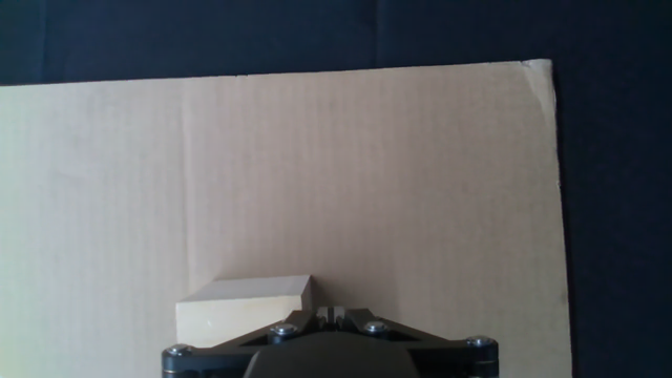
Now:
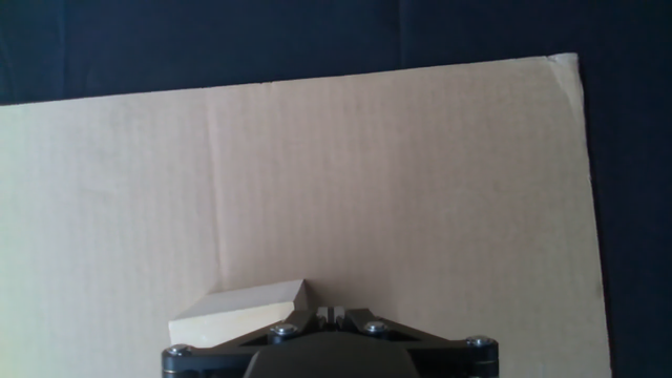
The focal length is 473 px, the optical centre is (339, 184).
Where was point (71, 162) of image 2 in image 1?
[46, 146]
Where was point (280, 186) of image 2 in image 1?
[251, 179]
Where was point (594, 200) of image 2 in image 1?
[563, 206]
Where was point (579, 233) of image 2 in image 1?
[545, 238]
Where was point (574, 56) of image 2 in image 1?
[548, 62]
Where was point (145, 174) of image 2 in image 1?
[117, 161]
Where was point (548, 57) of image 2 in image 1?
[522, 62]
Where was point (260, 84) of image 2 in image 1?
[236, 77]
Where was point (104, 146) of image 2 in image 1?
[79, 132]
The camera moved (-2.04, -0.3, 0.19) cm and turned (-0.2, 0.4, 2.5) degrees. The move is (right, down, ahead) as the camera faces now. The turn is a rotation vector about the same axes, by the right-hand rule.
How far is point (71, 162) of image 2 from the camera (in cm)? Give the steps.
Match in image 1: (46, 146)
Lens distortion: small
Without the rotation = (46, 146) rotated by (0.2, -0.4, -2.5) degrees = (40, 157)
Parallax in x = 40 - 71 = -31 px
Pixels from centre = 40 - 339 = -299 px
Depth = (focal length · move right - pixels from centre · move ahead) / parallax = (473 · (-2.04) - (-299) · 0.19) / (-31) = (-964.92 - (-56.81)) / (-31) = -908.11 / (-31) = 29.3 cm
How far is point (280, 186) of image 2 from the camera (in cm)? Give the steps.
Match in image 1: (251, 179)
Lens distortion: small
Without the rotation = (251, 179) rotated by (0.2, -0.4, -2.5) degrees = (247, 181)
Parallax in x = 247 - 280 = -33 px
Pixels from centre = 247 - 339 = -92 px
Depth = (focal length · move right - pixels from centre · move ahead) / parallax = (473 · (-2.04) - (-92) · 0.19) / (-33) = (-964.92 - (-17.48)) / (-33) = -947.44 / (-33) = 28.7 cm
